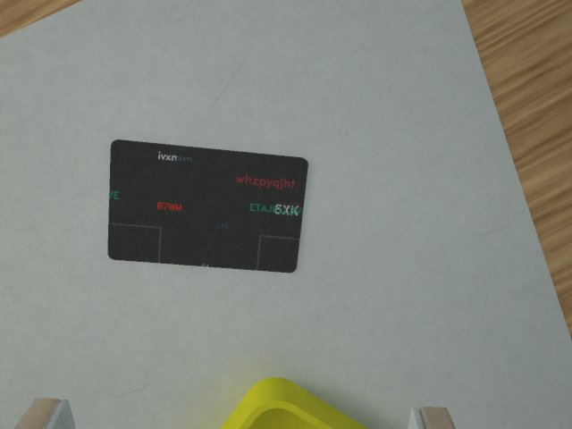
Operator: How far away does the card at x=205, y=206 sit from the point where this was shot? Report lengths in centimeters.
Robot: around 21.0 centimeters
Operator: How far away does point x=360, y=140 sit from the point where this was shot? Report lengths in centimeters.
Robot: around 21.0 centimeters
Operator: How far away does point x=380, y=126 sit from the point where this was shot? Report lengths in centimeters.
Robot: around 20.9 centimeters
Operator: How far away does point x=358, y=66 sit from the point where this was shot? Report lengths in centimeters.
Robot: around 20.3 centimeters
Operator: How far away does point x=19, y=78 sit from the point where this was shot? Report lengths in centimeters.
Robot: around 19.4 centimeters
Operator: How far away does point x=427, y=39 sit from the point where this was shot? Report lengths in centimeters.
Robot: around 20.3 centimeters
